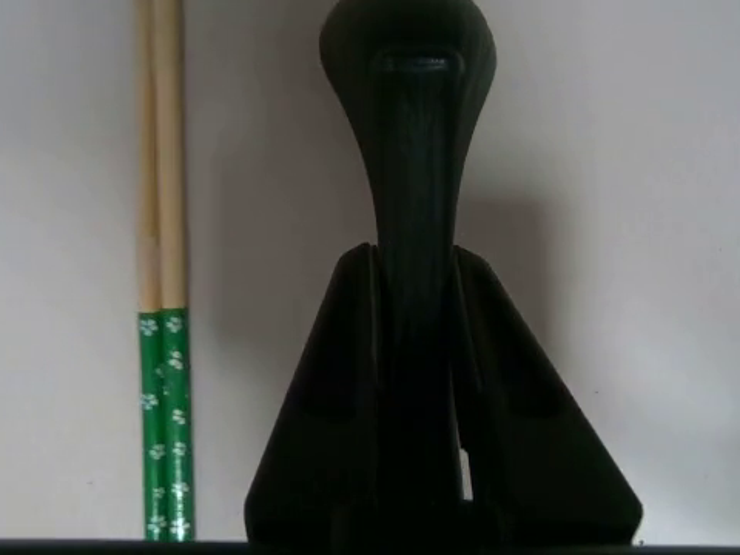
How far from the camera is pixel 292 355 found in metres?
0.181

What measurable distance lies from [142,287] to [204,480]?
74mm

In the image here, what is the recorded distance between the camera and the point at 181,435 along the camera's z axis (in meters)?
0.179

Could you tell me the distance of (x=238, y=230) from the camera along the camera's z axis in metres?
0.176

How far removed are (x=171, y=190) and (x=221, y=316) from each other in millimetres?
47

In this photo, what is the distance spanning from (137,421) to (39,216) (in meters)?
0.079

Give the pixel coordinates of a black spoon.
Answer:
[407,93]

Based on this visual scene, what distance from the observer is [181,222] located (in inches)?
6.86

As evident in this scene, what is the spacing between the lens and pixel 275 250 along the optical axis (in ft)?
0.581

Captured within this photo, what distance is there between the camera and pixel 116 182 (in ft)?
0.568

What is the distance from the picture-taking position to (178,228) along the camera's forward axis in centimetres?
17.4

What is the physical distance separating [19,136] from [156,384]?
0.096 meters

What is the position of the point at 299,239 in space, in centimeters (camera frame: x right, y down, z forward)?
(-2.4, -1.3, 17.7)

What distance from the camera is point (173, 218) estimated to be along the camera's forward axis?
0.173 metres

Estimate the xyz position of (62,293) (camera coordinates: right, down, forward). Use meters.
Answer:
(-0.107, 0.006, 0.176)
